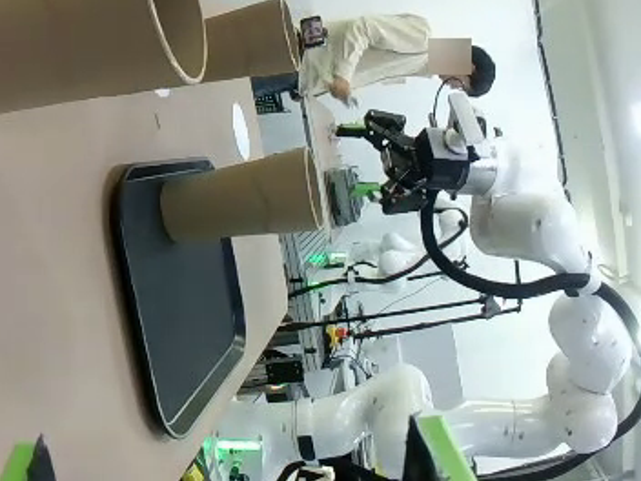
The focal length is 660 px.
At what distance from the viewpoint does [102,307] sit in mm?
508

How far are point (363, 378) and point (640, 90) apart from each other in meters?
2.14

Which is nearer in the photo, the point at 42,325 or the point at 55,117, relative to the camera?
the point at 42,325

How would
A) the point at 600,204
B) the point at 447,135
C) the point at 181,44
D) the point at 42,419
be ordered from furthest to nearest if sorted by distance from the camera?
the point at 600,204 → the point at 447,135 → the point at 42,419 → the point at 181,44

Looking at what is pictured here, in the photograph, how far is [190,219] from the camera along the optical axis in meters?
0.65

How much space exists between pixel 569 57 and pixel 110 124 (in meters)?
4.04

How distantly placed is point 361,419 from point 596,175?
342.7 cm

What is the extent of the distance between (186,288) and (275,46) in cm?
27.8

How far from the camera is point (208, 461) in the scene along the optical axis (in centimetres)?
107.2

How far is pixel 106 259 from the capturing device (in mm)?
530

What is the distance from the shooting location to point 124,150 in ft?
1.95

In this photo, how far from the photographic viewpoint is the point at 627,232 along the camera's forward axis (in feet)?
12.46

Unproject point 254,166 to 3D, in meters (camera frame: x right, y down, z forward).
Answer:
(-0.065, -0.073, 0.645)

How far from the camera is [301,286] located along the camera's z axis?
2.56m

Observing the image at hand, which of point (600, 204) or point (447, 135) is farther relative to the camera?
point (600, 204)

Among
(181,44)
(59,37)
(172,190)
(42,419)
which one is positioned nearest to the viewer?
(59,37)

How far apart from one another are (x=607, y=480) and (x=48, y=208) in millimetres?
4548

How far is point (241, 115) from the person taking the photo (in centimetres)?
111.8

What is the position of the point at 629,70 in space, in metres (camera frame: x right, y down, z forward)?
(1.758, -0.923, 3.366)

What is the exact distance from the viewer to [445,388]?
2.62 m

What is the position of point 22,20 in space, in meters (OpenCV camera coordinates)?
(-0.128, -0.096, 0.256)

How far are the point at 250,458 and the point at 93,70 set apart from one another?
0.96 m

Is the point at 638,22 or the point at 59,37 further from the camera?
the point at 638,22
